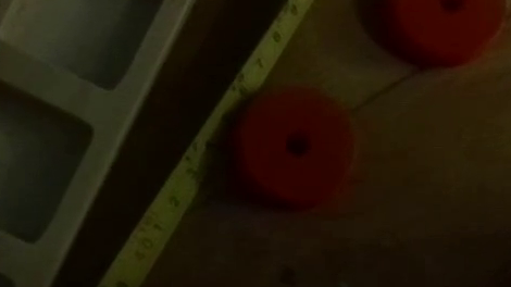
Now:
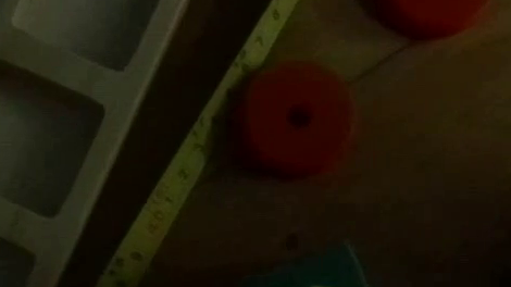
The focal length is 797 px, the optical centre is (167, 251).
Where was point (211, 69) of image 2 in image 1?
[207, 91]
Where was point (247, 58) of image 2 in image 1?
[245, 81]
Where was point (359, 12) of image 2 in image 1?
[364, 37]
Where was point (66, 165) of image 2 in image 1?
[51, 188]
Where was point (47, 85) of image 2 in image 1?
[33, 102]
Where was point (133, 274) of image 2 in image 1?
out of view
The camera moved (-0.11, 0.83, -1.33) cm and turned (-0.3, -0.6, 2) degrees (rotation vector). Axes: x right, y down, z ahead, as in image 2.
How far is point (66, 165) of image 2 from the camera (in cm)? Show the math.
Match in image 1: (51, 188)
Lens distortion: small
Without the rotation = (51, 188) rotated by (0.3, 0.6, -2) degrees = (57, 188)
Parallax in y = 188 - 165 = 23 px
Pixels from centre = 188 - 251 = -63 px
Depth = (focal length * move down - pixels from centre * move ahead) / parallax = (797 * 0.83 - (-63) * (-1.33)) / 23 = (661.51 - 83.79) / 23 = 577.72 / 23 = 25.1 cm
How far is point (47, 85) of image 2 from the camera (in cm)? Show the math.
Match in image 1: (33, 102)
Lens distortion: small
Without the rotation = (33, 102) rotated by (0.3, 0.6, -2) degrees = (36, 103)
Parallax in y = 103 - 85 = 18 px
Pixels from centre = 103 - 251 = -148 px
Depth = (focal length * move down - pixels from centre * move ahead) / parallax = (797 * 0.83 - (-148) * (-1.33)) / 18 = (661.51 - 196.84) / 18 = 464.67 / 18 = 25.8 cm
